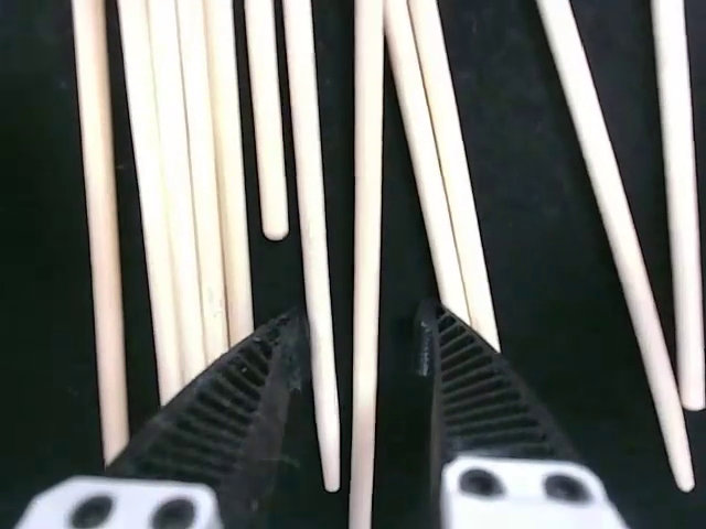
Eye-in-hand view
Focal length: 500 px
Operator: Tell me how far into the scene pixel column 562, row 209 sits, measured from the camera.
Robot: about 116 mm
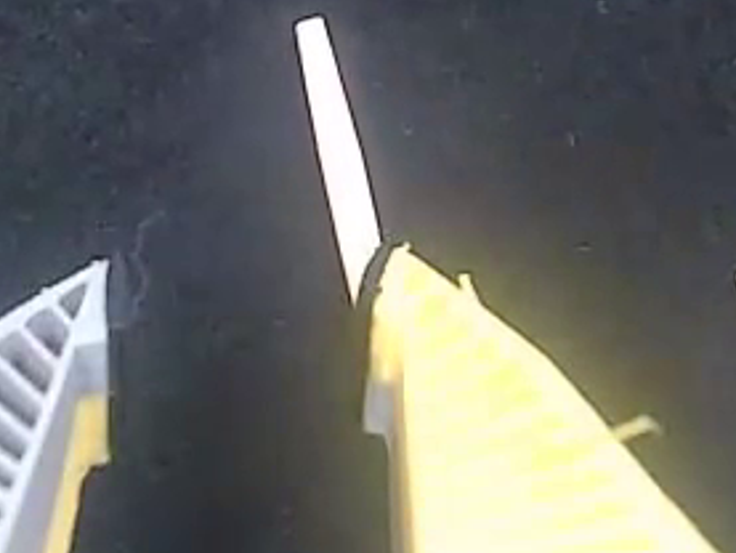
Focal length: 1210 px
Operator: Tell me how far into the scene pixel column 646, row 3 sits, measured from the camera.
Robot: about 177 mm
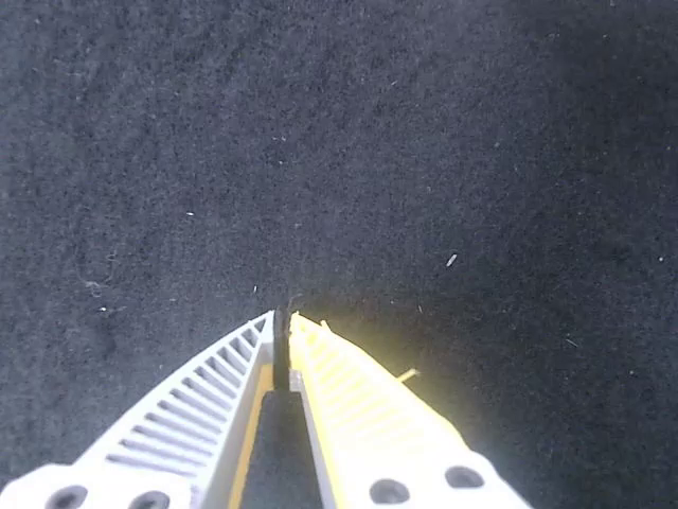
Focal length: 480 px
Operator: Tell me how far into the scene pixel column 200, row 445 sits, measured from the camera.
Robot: about 78 mm
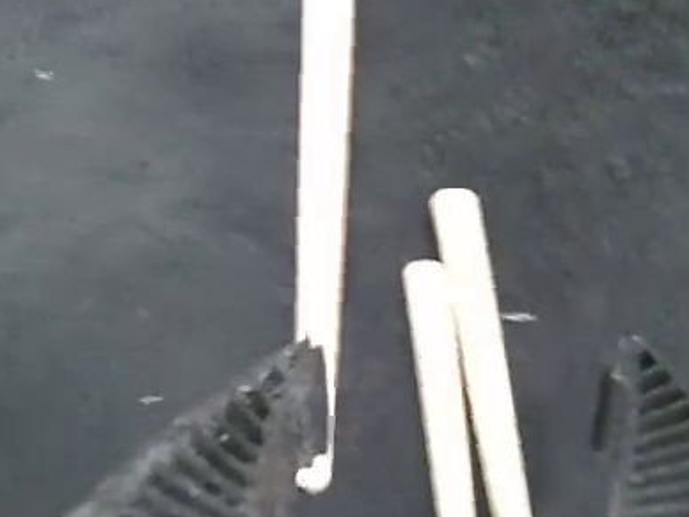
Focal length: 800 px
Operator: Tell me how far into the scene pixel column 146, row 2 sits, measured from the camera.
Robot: about 128 mm
